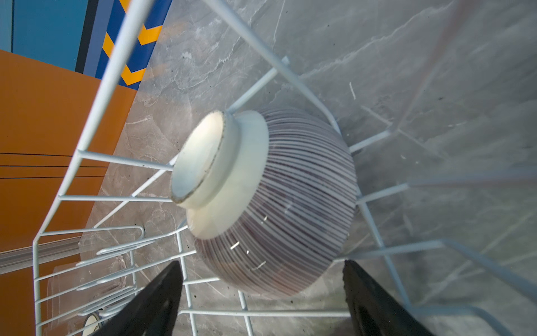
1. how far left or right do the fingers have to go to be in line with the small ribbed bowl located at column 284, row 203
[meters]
0.010 right
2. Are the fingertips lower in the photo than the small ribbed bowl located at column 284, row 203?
yes
